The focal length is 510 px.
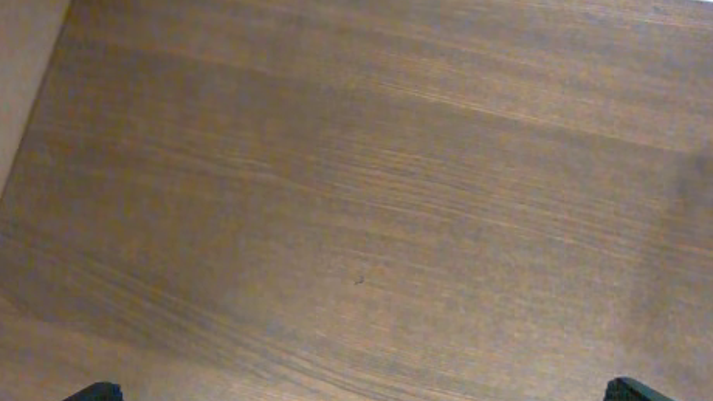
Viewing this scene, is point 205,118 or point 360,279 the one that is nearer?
point 360,279

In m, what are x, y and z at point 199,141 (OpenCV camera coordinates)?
(-0.148, -0.055, 0.483)

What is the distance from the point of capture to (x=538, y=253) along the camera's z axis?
42.6cm

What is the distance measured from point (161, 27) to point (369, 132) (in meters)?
0.241

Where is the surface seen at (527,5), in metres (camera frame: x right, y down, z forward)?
(0.163, -0.185, 0.483)

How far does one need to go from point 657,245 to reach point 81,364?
1.683ft

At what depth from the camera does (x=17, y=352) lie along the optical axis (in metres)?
0.452

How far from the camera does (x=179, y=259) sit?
1.499 feet

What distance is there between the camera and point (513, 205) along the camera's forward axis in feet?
1.436

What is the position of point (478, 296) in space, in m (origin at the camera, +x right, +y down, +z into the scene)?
(0.104, 0.082, 0.422)

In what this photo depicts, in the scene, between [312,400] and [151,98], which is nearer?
[312,400]

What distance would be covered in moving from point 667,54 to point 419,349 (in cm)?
34.8

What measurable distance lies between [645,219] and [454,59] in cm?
22.1

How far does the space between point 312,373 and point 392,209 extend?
158 mm

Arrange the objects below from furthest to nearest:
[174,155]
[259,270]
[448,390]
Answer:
1. [174,155]
2. [259,270]
3. [448,390]

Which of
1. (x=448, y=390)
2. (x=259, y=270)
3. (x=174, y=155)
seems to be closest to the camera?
(x=448, y=390)

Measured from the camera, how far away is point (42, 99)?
1.680ft

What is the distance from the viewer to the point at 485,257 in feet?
1.407

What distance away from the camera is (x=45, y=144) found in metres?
0.500

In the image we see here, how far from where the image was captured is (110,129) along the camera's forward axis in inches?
19.53

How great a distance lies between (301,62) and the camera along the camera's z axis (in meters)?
0.492

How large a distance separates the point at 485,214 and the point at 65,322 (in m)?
0.390
